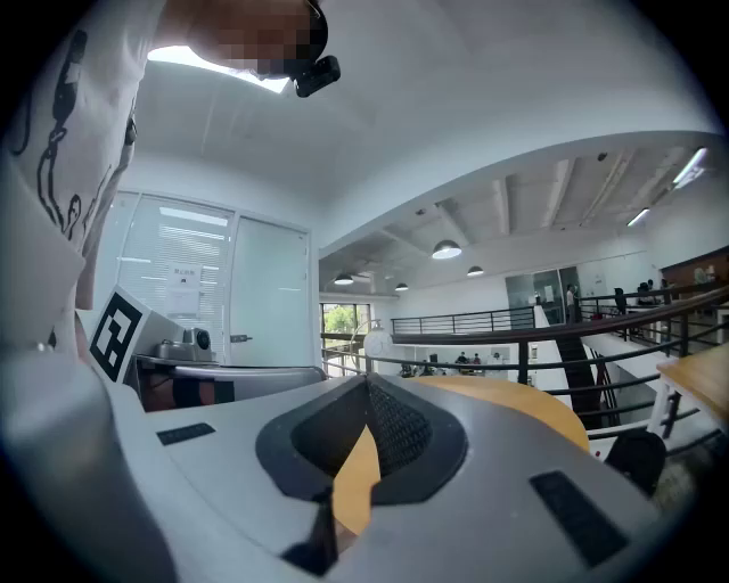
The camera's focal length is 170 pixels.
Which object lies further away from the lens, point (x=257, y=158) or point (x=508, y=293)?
point (x=508, y=293)
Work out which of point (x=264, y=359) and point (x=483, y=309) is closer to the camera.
point (x=264, y=359)
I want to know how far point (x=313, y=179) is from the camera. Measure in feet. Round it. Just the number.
8
